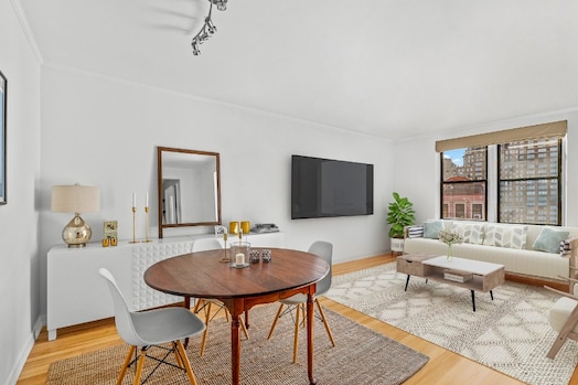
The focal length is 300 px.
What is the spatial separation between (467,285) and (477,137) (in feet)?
10.1

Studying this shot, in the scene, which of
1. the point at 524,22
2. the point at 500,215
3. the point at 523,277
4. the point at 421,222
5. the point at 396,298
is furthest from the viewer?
the point at 421,222

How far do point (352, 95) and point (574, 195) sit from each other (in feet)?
11.8

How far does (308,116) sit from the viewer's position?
473 centimetres

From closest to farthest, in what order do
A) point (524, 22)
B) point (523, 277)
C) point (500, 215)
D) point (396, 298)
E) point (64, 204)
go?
point (524, 22)
point (64, 204)
point (396, 298)
point (523, 277)
point (500, 215)

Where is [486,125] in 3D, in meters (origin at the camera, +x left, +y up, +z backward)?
(-3.41, 1.16, -5.09)

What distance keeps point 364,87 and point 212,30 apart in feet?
6.44

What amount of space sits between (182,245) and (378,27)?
2800mm

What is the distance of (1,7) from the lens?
185cm

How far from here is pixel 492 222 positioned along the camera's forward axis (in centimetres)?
510

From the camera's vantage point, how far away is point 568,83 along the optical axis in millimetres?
3305

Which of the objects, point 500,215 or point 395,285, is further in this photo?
point 500,215

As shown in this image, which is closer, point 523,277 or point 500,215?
point 523,277

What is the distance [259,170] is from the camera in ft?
14.5

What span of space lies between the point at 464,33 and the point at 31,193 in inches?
150

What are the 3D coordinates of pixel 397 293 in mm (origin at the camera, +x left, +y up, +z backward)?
(-1355, -1262, -3680)

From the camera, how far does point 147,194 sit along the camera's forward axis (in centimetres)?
351

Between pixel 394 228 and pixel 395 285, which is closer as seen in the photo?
pixel 395 285

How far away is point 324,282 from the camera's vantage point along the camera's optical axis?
2489 mm

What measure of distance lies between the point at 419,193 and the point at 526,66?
3.36 metres

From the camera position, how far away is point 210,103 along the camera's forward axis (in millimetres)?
3981

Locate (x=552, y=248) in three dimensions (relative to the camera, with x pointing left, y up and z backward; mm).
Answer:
(-3603, -771, -3995)

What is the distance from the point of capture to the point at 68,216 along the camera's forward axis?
3101 millimetres
